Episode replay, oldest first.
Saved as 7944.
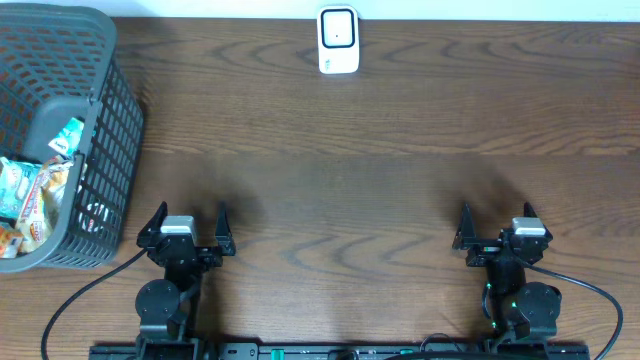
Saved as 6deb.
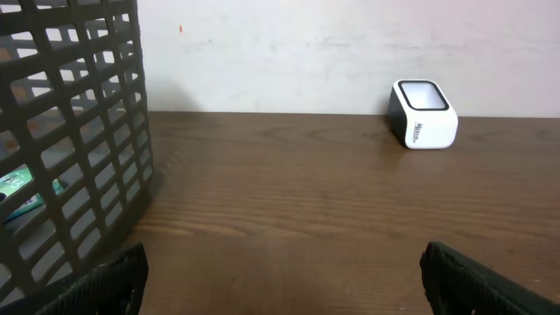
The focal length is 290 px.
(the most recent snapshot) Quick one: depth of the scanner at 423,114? It's roughly 46.5 centimeters from the lens.
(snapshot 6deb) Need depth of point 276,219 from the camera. Point 276,219 sits about 34.1 centimeters away.
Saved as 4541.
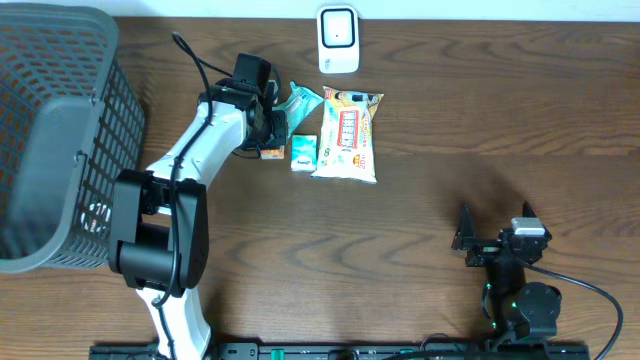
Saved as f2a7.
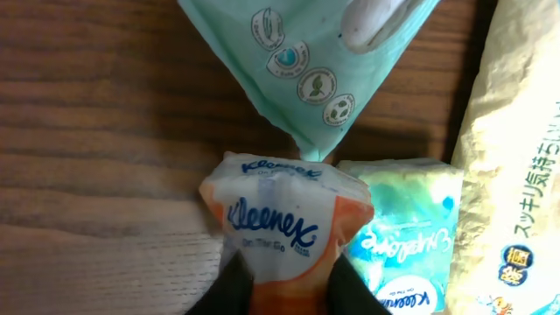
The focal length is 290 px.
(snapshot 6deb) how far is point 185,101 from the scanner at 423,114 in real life They're about 46.3 centimeters apart.
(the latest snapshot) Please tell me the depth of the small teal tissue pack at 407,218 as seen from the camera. It's roughly 12.0 centimeters from the lens.
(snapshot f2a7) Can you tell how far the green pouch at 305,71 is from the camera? Depth: 9.4 centimeters.
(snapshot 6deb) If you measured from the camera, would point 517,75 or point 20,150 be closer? Pretty sure it's point 20,150.
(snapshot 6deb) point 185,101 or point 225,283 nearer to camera That's point 225,283.
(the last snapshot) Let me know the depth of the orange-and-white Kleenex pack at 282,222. It's about 7.2 centimeters away.
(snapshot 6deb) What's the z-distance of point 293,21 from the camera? 52.5 centimeters.
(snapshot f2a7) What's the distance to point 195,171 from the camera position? About 13.0 centimeters from the camera.
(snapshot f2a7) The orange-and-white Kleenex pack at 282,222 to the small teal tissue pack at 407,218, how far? My estimate is 7.2 centimeters.
